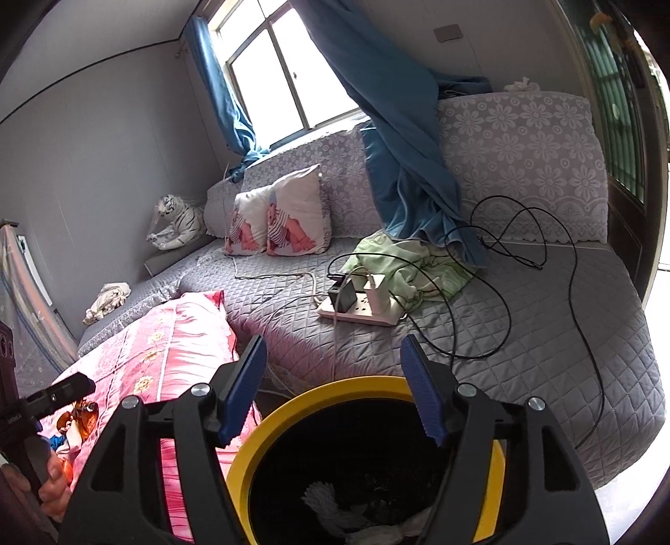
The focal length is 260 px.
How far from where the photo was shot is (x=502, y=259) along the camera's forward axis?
22.51 inches

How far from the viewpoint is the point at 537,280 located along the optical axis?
1.477ft

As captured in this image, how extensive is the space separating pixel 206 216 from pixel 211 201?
0.169 m

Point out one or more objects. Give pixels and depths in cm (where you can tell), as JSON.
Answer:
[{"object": "power strip", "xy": [360, 310], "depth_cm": 54.2}, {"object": "tissue", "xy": [331, 503]}, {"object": "crumpled white cloth", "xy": [109, 296]}, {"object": "grey quilted sofa", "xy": [545, 336], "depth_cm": 32.1}, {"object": "green cloth", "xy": [387, 249], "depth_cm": 63.3}, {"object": "wrapper", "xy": [80, 413]}]

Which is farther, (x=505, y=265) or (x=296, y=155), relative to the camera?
(x=296, y=155)

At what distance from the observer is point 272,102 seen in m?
1.707

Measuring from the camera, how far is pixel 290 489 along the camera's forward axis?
9.78 inches

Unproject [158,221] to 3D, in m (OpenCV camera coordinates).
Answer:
(-1.565, -0.451, 1.858)

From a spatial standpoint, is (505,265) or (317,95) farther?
(317,95)

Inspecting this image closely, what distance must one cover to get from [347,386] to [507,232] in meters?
0.681

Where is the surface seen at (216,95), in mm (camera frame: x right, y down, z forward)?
(-963, -1437, 1559)

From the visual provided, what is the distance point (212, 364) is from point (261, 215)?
1.018 meters

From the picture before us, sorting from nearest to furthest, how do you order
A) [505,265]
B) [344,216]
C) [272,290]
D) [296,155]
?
1. [505,265]
2. [272,290]
3. [344,216]
4. [296,155]

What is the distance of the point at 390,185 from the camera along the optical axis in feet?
2.580

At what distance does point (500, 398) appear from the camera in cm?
27.1

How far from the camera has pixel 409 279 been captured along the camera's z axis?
55.4 cm

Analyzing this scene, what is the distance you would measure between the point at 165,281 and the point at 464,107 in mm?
1925

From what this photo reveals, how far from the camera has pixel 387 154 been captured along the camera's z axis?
30.24 inches
